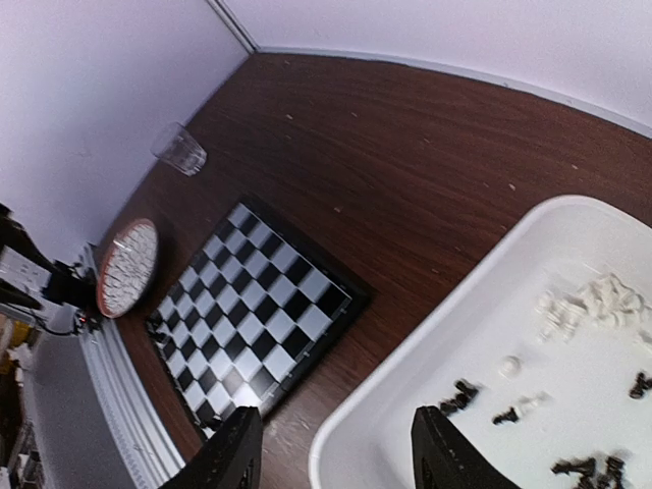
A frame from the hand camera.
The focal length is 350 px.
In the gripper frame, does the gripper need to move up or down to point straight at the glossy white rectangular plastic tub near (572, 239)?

Go down.

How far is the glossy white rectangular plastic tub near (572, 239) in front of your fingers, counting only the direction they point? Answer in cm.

Estimated 19.1 centimetres.

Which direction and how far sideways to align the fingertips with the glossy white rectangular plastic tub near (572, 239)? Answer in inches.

Should be 8.9 inches to the right.

